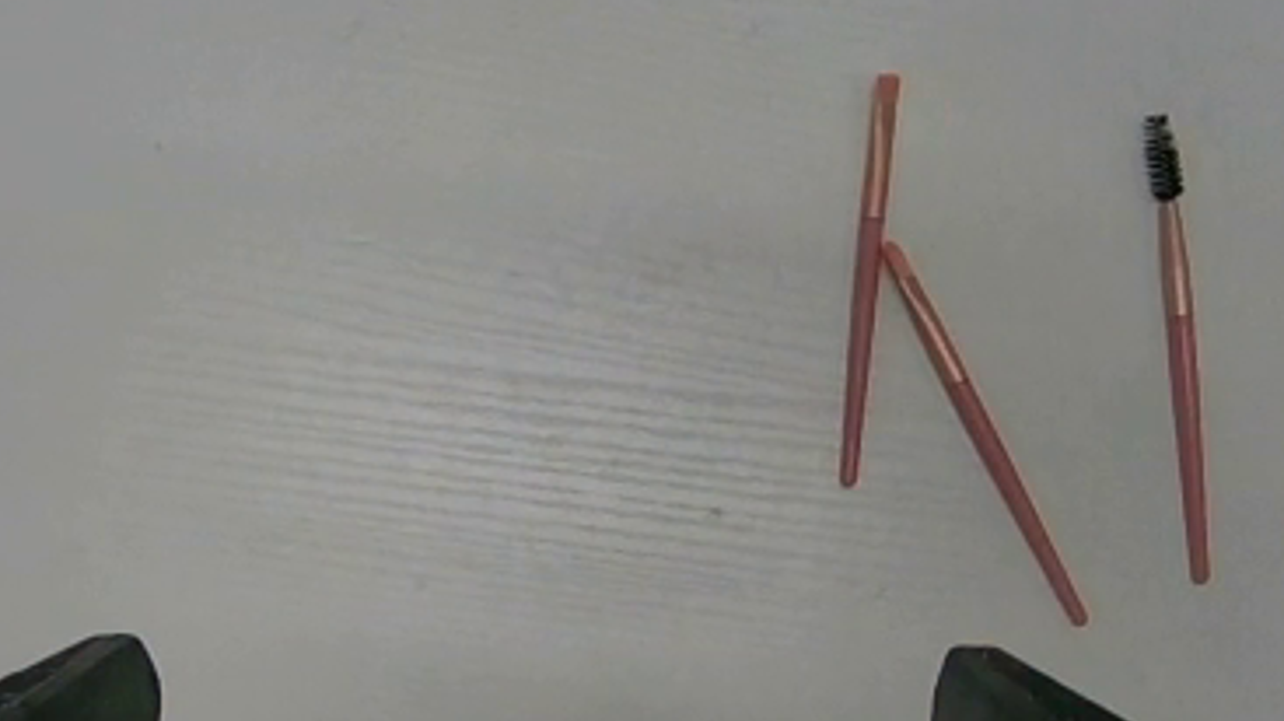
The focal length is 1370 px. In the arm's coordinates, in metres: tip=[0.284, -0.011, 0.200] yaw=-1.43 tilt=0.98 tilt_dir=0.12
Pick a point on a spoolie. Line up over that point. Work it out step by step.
Spoolie: pixel (1184, 351)
Where the gripper would land: (550, 657)
Error right in the picture ≈ 0.157 m
Error up in the picture ≈ 0.077 m
Picture right, in the arm's axes = (cos(yaw), sin(yaw)) = (cos(-1.43), sin(-1.43)) = (0.140, -0.990)
Picture up, in the arm's axes = (-sin(yaw), cos(yaw)) = (0.990, 0.140)
Move = error right × picture right + error up × picture up = 0.157 × (0.140, -0.990) + 0.077 × (0.990, 0.140) = (0.098, -0.145) m
Target = tip + move = (0.284, -0.011) + (0.098, -0.145) = (0.382, -0.156) m
Distance to move = √(0.098² + (-0.145)²) = 0.175 m
Lined up before moving (within 0.02 m)? 0.175 ≥ 0.02, so no
